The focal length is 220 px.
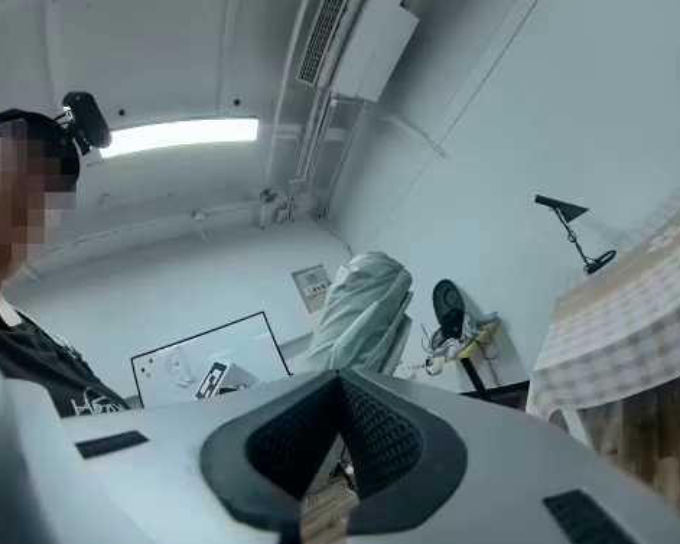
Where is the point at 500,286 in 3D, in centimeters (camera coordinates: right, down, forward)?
(126.5, 12.3, 150.0)

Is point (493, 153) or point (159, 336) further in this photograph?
point (159, 336)

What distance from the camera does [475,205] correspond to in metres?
1.506

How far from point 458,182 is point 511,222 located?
1.748 feet

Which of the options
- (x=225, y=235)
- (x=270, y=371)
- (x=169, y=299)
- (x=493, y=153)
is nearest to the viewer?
(x=493, y=153)

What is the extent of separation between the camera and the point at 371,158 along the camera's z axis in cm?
225.1

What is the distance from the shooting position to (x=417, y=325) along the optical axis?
2363 mm

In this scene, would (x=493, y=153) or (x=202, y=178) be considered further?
(x=202, y=178)

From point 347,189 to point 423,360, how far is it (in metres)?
2.347

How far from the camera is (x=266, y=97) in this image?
1.759 metres

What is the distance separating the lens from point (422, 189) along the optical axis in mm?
1870

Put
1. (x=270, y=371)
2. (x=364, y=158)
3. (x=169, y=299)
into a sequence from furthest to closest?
1. (x=364, y=158)
2. (x=169, y=299)
3. (x=270, y=371)

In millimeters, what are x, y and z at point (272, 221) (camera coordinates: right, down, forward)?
(-953, -705, 2934)

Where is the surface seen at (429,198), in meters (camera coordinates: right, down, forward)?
(0.815, -0.666, 1.837)

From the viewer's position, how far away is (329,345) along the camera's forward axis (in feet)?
0.591

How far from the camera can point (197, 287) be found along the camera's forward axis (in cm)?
215.9

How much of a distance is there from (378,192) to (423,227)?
0.681m

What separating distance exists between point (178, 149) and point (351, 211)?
2132mm

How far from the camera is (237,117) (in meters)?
1.384

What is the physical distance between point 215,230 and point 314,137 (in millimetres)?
1671

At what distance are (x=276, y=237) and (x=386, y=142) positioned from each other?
70.45 inches

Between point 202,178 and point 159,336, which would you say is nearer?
point 159,336

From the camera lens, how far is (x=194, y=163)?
188.8 centimetres
